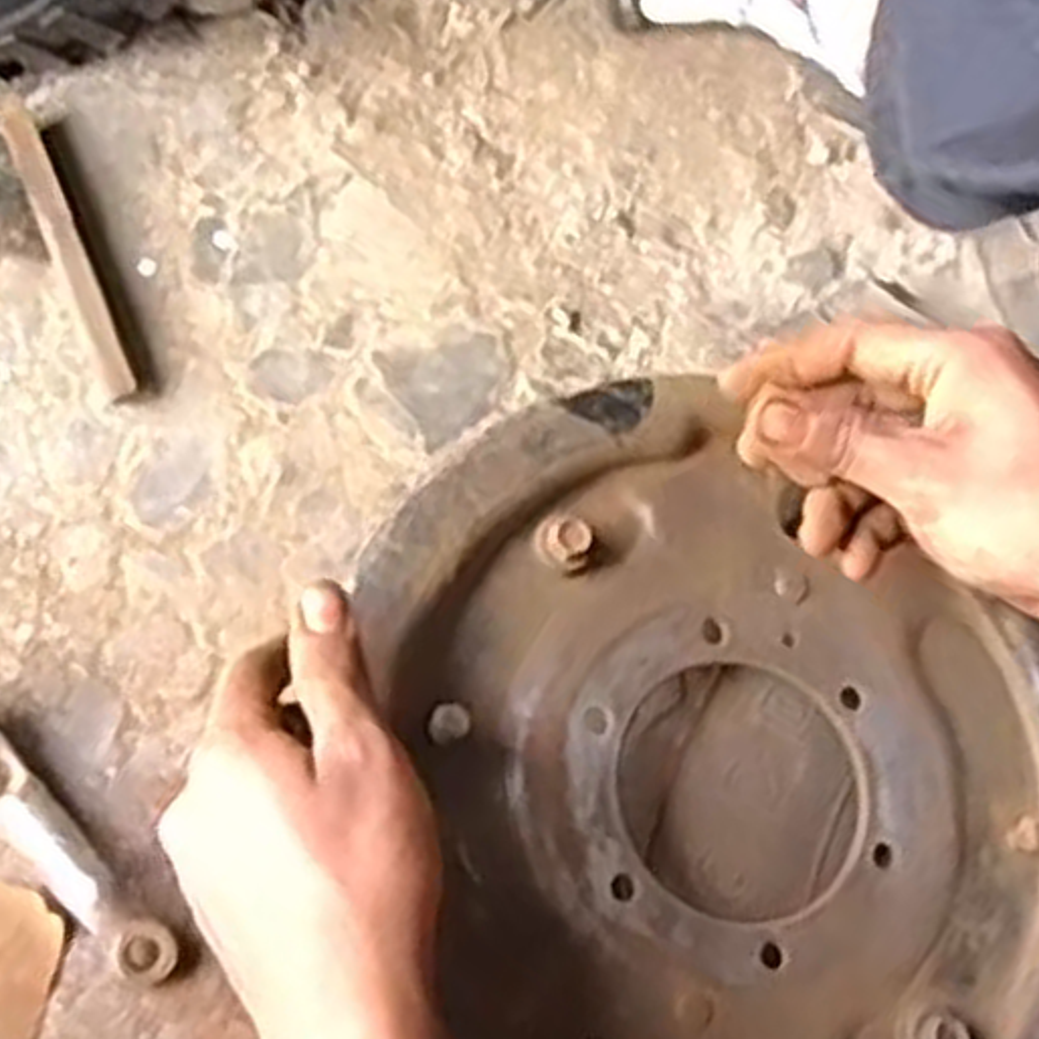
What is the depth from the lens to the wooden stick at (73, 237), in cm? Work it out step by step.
Edges: (7, 97), (132, 400)
Real span across the line of sight ≈ 19.9 cm
Span in the image = √((132 - 7)² + (400 - 97)²) = 328 px
Focal length ≈ 1510 px
Distance from the camera = focal length · real span / span in the image = 1510 · 19.9 / 328 = 91.6 cm
